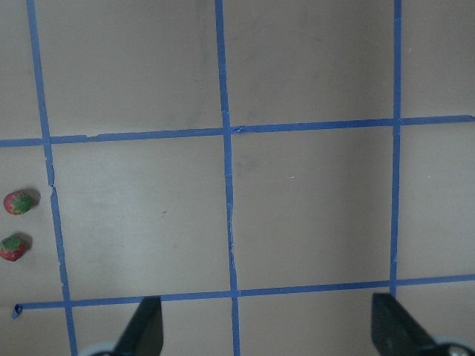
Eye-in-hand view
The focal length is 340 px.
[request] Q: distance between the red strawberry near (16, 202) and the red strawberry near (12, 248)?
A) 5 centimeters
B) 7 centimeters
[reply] B
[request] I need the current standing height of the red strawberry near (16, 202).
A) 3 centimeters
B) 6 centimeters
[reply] A
